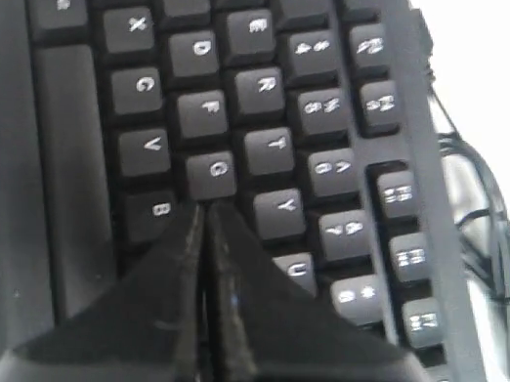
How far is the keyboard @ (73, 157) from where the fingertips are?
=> Distance is 2.0 in.
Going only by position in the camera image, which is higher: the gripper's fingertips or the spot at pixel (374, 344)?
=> In the camera image, the gripper's fingertips appear higher than the spot at pixel (374, 344).
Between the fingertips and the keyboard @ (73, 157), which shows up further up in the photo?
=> The keyboard @ (73, 157) is further up in the photo.
